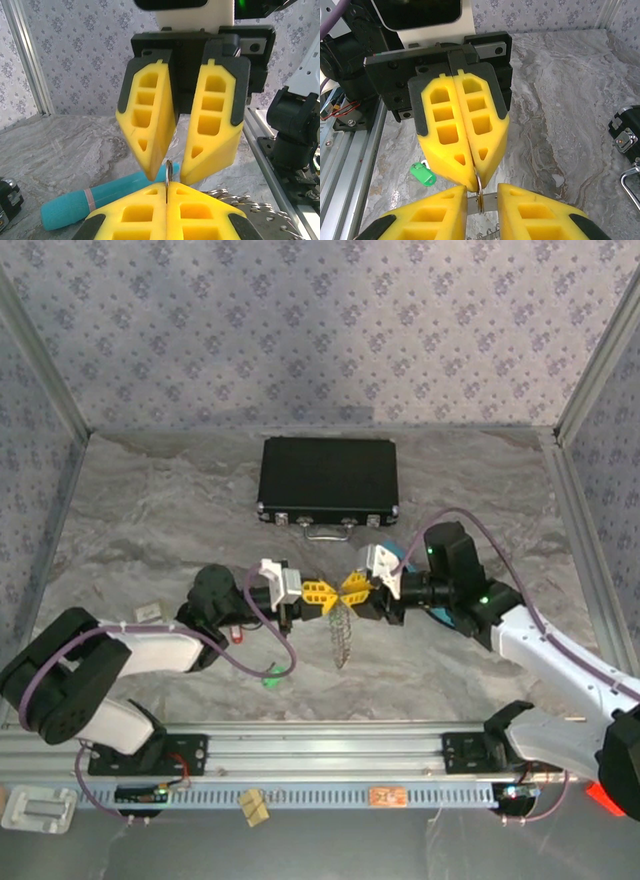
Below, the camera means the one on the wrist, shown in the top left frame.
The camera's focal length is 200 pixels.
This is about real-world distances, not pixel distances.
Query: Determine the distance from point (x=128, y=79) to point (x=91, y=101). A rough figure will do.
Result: 0.69 metres
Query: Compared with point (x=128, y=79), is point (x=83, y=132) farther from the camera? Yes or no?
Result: yes
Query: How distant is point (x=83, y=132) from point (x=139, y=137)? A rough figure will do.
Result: 0.51 metres
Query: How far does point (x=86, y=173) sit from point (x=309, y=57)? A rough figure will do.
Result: 0.46 metres
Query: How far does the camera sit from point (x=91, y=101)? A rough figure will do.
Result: 0.76 metres
